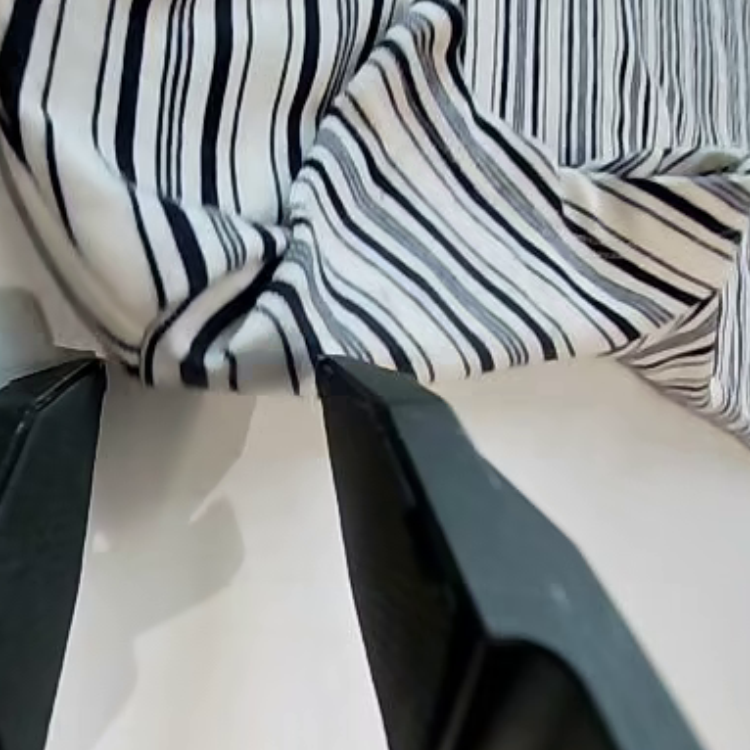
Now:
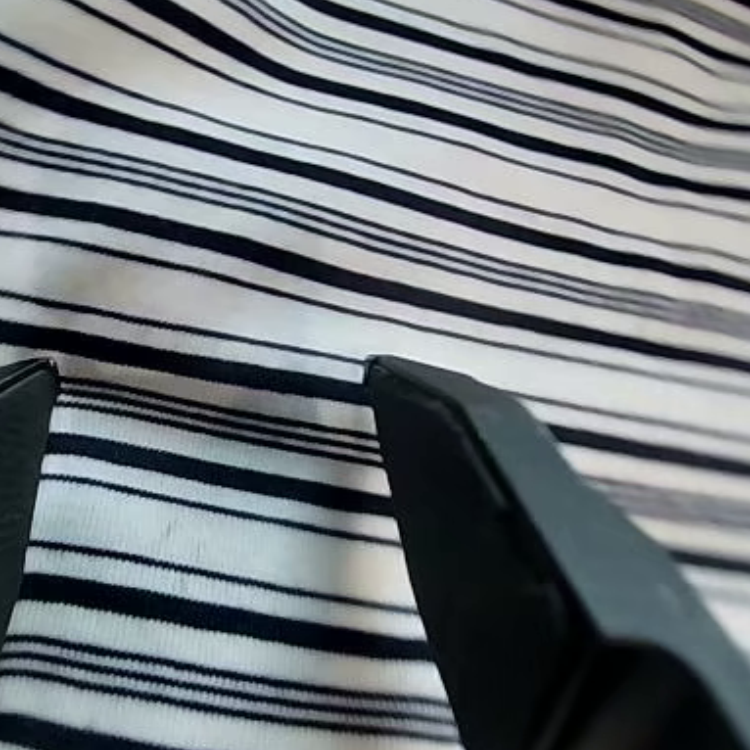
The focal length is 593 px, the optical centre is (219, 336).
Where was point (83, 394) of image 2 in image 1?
moved
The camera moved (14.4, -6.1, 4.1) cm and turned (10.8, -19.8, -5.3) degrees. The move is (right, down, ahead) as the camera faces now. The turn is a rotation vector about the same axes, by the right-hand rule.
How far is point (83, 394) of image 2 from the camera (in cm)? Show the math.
Match in image 1: it moved, so can't triangulate
Depth by eye ≈ 10.4 cm
